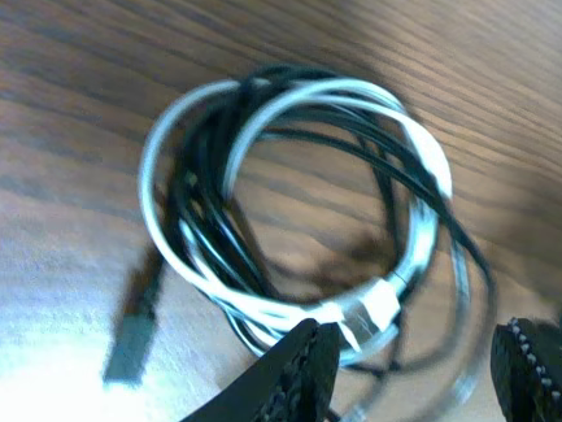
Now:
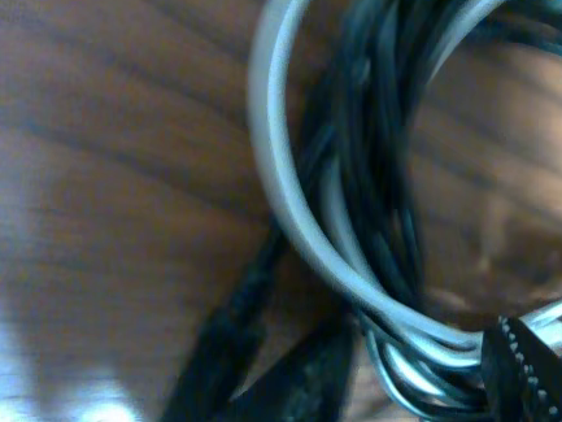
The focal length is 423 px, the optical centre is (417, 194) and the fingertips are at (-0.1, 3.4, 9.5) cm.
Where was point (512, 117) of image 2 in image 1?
[329, 164]
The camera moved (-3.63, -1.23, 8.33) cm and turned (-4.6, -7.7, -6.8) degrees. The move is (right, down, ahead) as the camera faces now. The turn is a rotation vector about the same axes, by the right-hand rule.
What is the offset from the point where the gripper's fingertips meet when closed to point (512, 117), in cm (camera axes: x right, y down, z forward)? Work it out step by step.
Match in image 1: (329, 164)
Lens distortion: small
With the camera's turn undone = (329, 164) rotated by (4.6, 7.7, 6.8) degrees = (392, 124)
Disparity in x = 392 - 512 = -120 px
Pixels from centre = 392 - 417 = -25 px
Depth = (focal length * move right - pixels from centre * move ahead) / disparity = (423 * (-3.63) - (-25) * 8.33) / (-120) = (-1535.49 - (-208.25)) / (-120) = -1327.24 / (-120) = 11.1 cm
Right of the camera = (x - centre x) * depth / focal length = (512 - 417) * 11.1 / 423 = 2.5 cm
Down from the camera = (y - centre y) * depth / focal length = (117 - 194) * 11.1 / 423 = -2.0 cm
Offset = (right, down, depth) - fingertips = (2.5, -2.0, 11.1) - (-0.1, 3.4, 9.5) = (2.6, -5.4, 1.6) cm
Between the fingers? no
